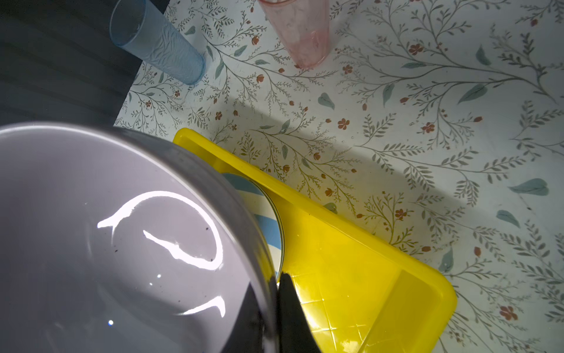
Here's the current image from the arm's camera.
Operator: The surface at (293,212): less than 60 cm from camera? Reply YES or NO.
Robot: YES.
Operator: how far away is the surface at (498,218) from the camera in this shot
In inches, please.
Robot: 9.1 in.
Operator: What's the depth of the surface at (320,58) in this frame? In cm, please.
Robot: 31.2 cm.
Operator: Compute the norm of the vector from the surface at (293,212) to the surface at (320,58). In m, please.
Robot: 0.231 m.
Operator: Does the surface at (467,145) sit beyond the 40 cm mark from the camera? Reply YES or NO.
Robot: NO.
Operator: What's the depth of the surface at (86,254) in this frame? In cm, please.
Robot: 11.7 cm.
